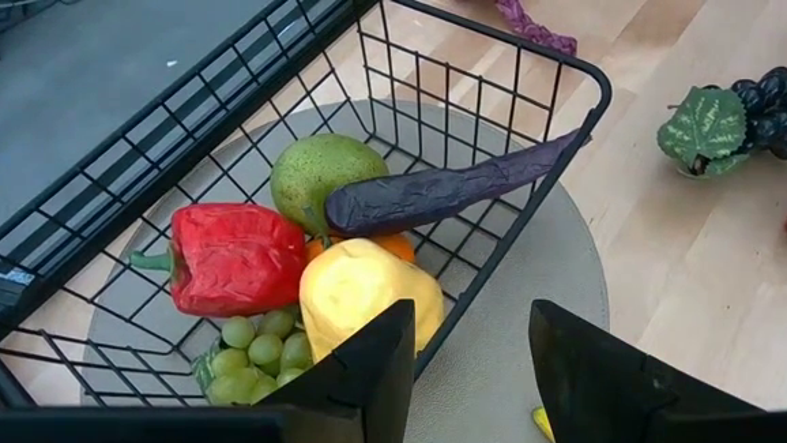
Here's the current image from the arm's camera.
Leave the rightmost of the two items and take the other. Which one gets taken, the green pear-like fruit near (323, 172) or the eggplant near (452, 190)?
the green pear-like fruit
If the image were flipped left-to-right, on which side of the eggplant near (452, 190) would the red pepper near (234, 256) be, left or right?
right
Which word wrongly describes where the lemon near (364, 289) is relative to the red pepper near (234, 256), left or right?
left
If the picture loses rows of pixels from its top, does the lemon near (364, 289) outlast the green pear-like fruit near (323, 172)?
yes
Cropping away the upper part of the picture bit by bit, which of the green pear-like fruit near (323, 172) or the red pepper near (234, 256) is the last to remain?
the red pepper
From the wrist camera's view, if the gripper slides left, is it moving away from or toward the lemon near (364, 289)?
toward
